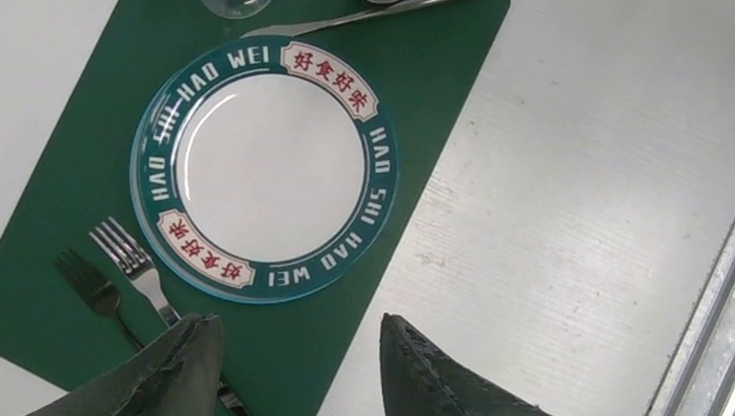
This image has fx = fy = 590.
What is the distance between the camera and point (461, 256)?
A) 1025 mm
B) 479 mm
B
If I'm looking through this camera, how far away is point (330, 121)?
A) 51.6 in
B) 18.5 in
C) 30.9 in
B
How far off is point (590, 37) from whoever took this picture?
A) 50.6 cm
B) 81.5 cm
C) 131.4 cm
A
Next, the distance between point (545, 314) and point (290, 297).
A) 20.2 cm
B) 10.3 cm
A
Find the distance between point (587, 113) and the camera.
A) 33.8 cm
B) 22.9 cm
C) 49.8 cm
C
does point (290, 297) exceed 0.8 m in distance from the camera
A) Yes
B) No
B
